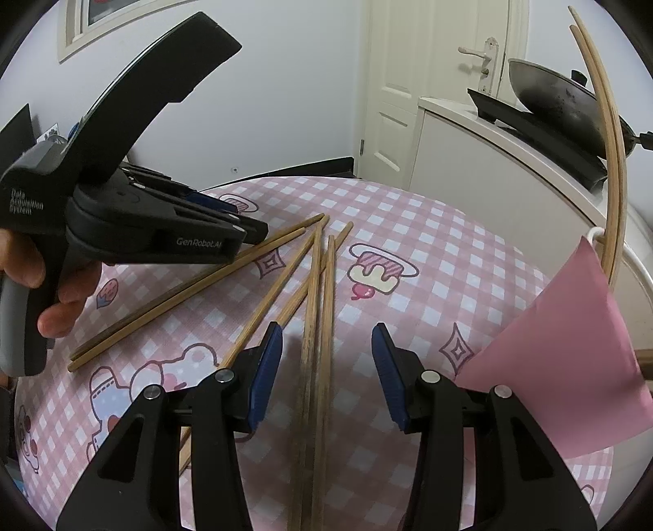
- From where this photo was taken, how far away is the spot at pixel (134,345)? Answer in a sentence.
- From the lens, the spot at pixel (134,345) is about 13.1 centimeters away.
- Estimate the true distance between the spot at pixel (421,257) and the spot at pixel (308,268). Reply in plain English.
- Straight-line distance, the spot at pixel (421,257) to the spot at pixel (308,268): 8.8 centimeters.
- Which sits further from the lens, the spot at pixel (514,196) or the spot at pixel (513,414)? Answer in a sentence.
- For the spot at pixel (513,414) versus the spot at pixel (514,196), the deeper object is the spot at pixel (514,196).
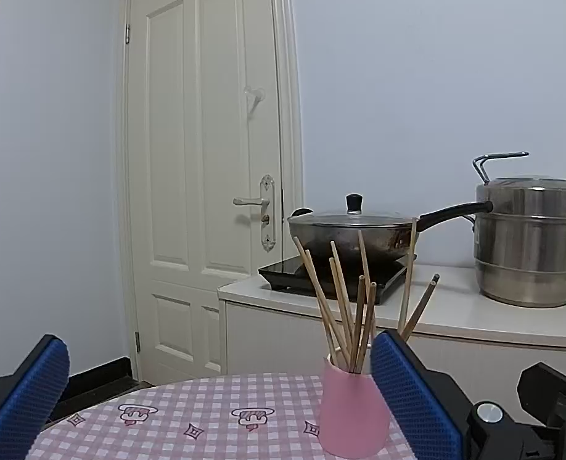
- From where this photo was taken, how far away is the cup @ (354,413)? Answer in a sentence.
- From the lens, the cup @ (354,413) is about 35.3 centimeters away.
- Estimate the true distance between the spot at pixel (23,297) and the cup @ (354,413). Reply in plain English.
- Straight-line distance, the spot at pixel (23,297) to the cup @ (354,413): 152.3 centimeters.
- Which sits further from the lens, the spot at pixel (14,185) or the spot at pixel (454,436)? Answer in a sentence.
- For the spot at pixel (454,436) versus the spot at pixel (14,185), the deeper object is the spot at pixel (14,185).
